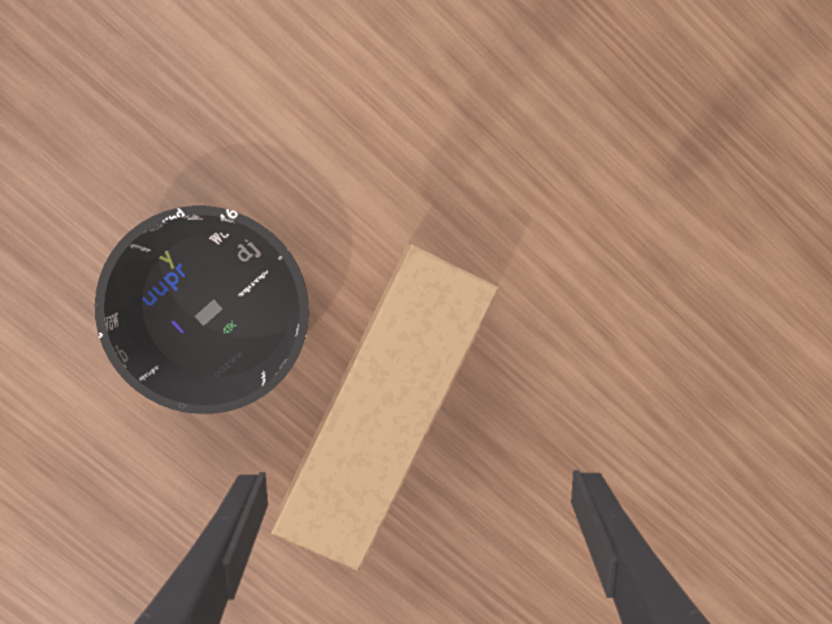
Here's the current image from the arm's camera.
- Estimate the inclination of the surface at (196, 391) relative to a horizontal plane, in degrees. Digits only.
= 75
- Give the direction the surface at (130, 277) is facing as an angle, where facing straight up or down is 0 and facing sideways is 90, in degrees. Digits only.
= 72
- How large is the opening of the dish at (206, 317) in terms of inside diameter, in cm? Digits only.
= 5.3
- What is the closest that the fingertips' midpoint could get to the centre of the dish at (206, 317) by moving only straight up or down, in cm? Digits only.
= 6.4
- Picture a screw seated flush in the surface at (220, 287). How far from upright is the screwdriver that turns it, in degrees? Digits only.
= 0
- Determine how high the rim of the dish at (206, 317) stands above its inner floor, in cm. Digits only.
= 1.8
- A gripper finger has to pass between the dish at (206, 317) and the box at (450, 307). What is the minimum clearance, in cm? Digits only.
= 1.5
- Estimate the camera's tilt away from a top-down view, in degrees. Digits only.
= 7
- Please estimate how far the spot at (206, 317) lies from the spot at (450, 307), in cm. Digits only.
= 7.5
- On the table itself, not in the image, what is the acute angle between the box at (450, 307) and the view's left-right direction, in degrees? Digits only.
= 64
